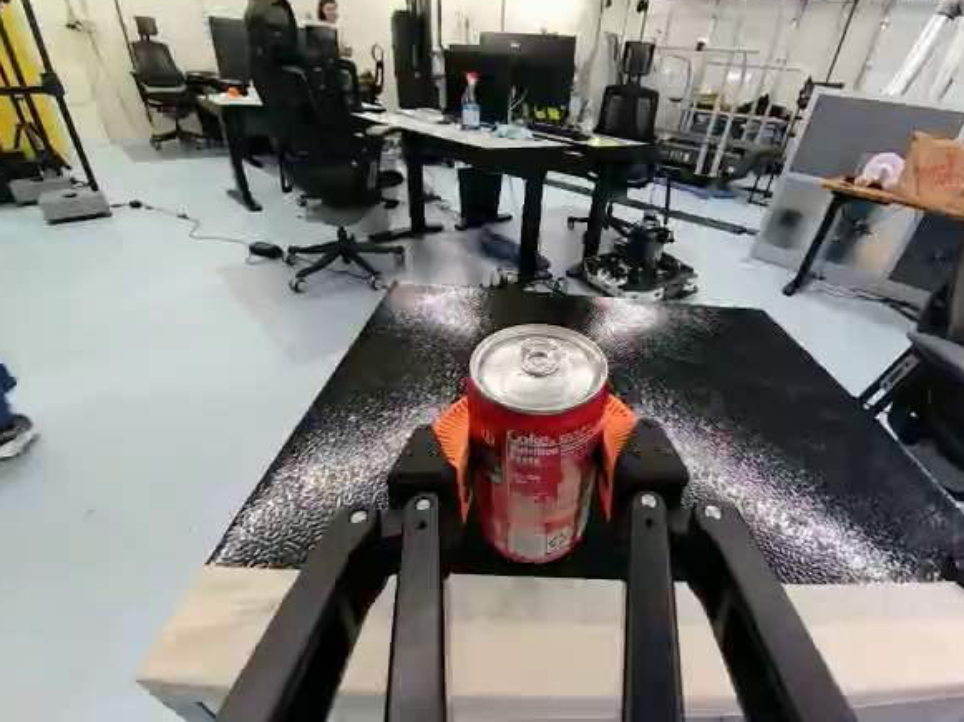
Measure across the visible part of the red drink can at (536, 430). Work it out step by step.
Physical size ≈ 11.5 cm
Opposite edges: (536, 324), (536, 561)
Size in pixels = 561 - 324 = 237 px
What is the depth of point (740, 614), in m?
0.096
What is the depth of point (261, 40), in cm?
143.9
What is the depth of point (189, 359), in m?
1.515
